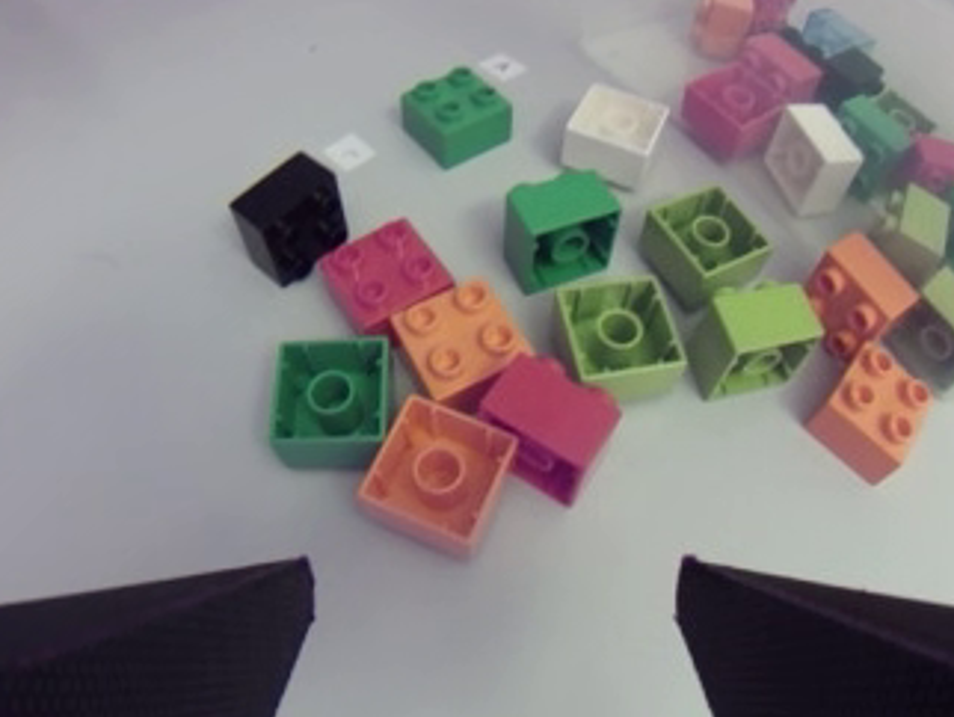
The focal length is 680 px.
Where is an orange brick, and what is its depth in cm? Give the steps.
Pixel: (437, 472)
Endpoints: (381, 450), (492, 498)
Size in the image = sqrt((492 - 381)^2 + (498 - 450)^2) = 121 px
Actual size ≈ 3.1 cm
Distance = focal length * actual size / size in the image = 680 * 3.1 / 121 = 17.4 cm
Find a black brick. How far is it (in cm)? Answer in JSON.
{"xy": [288, 214], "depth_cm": 19.8}
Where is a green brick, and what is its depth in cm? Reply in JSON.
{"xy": [457, 108], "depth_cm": 23.4}
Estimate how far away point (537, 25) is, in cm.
29.6
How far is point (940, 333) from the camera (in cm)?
19.1
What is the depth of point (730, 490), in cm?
19.3
